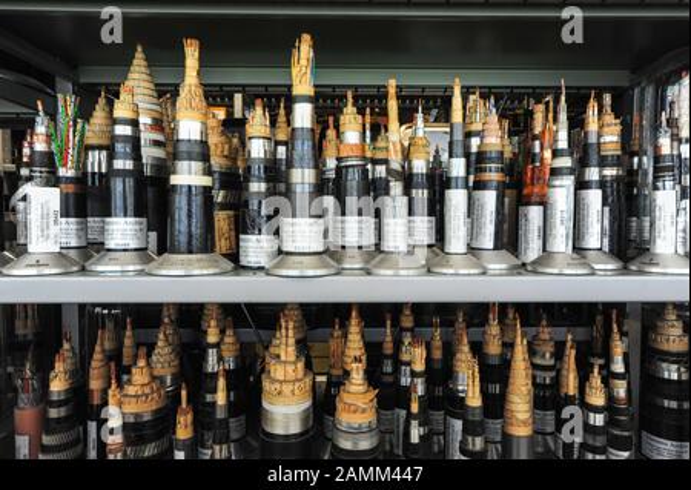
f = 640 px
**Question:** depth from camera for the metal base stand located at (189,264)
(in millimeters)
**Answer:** 1006

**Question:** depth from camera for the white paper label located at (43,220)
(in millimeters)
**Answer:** 1027

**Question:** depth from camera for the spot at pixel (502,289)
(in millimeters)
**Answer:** 985

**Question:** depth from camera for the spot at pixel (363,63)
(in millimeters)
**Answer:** 1374

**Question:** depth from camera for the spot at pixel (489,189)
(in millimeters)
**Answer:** 1085

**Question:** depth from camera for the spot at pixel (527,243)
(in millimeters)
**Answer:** 1138

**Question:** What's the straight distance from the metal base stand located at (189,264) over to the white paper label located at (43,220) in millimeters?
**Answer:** 250

